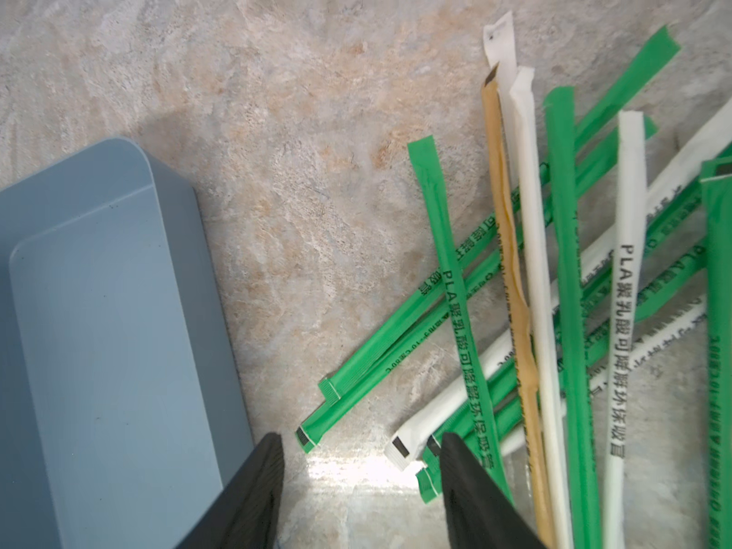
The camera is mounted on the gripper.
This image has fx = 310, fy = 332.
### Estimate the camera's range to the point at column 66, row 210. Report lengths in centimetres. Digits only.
21.2

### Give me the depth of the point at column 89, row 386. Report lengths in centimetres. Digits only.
21.6

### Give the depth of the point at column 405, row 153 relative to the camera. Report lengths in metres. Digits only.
0.179

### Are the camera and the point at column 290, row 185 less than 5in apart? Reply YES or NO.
NO

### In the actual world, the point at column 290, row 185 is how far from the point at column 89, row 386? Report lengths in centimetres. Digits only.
19.3

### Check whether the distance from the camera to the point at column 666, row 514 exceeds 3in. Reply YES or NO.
YES

